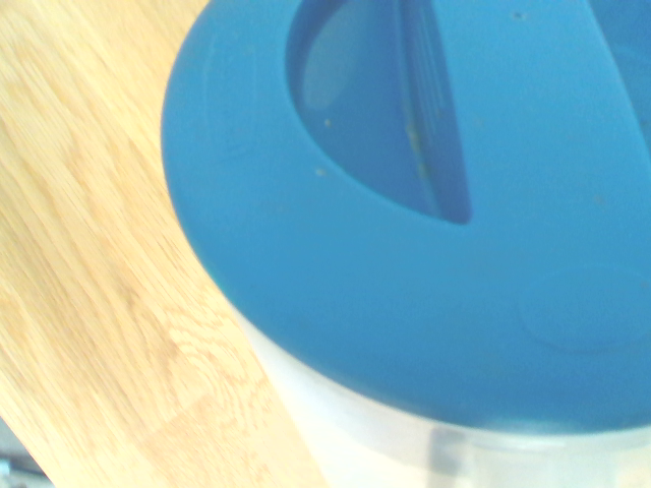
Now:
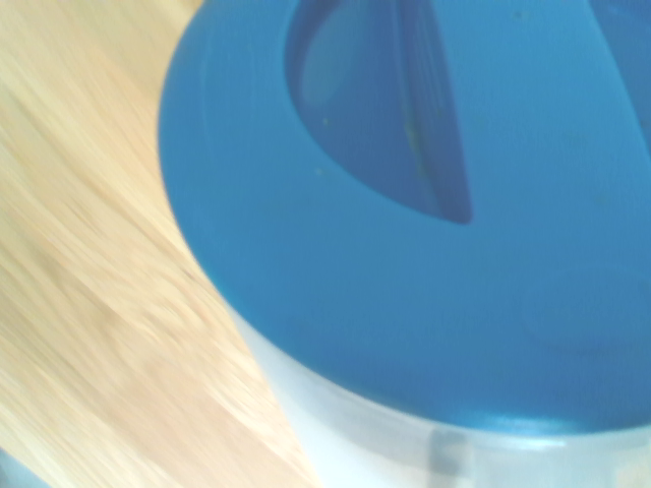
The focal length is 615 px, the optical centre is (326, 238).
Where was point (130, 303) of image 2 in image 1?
[193, 339]
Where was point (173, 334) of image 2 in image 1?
[228, 378]
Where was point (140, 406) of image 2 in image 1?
[184, 448]
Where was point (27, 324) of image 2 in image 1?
[93, 344]
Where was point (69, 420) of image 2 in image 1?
[112, 450]
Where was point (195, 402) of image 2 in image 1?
[239, 453]
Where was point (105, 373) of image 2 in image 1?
[156, 407]
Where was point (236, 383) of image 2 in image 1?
[282, 441]
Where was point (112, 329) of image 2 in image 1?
[171, 363]
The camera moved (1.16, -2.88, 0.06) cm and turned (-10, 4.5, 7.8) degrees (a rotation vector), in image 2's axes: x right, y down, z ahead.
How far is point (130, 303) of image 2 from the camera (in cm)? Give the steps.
Match in image 1: (193, 339)
Lens distortion: small
Corrected for the turn = (193, 339) rotated by (10, -4.5, -7.8) degrees = (152, 252)
Parallax in y = 252 - 303 = -51 px
Pixels from centre = 252 - 238 = 14 px
Depth = (focal length * move down - pixels from centre * move ahead) / parallax = (615 * (-2.88) - 14 * 0.06) / (-51) = (-1771.2 - 0.84) / (-51) = -1772.04 / (-51) = 34.7 cm
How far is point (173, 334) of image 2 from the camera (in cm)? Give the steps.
Match in image 1: (228, 378)
Lens distortion: small
Corrected for the turn = (228, 378) rotated by (10, -4.5, -7.8) degrees = (194, 285)
Parallax in y = 285 - 334 = -49 px
Pixels from centre = 285 - 238 = 47 px
Depth = (focal length * move down - pixels from centre * move ahead) / parallax = (615 * (-2.88) - 47 * 0.06) / (-49) = (-1771.2 - 2.82) / (-49) = -1774.02 / (-49) = 36.2 cm
